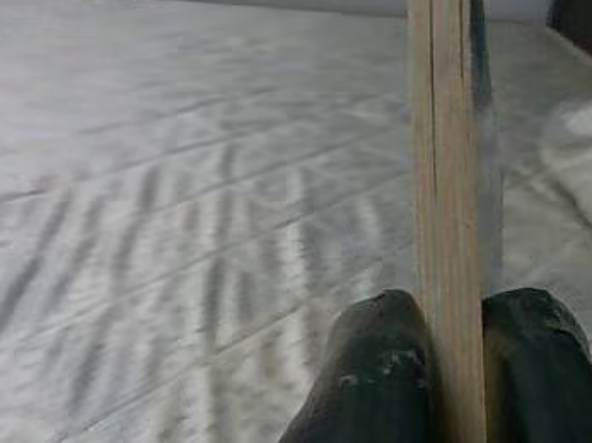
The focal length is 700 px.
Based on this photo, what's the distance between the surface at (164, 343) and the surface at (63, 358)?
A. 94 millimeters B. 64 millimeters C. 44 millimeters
B.

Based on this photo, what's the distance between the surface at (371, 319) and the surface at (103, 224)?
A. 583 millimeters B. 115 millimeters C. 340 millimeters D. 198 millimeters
A.

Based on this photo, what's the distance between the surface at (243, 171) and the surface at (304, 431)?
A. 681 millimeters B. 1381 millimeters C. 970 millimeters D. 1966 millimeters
A.

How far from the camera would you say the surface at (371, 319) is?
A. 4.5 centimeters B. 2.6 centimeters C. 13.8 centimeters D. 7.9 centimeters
D.

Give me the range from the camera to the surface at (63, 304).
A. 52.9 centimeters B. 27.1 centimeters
A.

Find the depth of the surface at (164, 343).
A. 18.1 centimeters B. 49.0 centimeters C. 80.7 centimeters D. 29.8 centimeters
B.

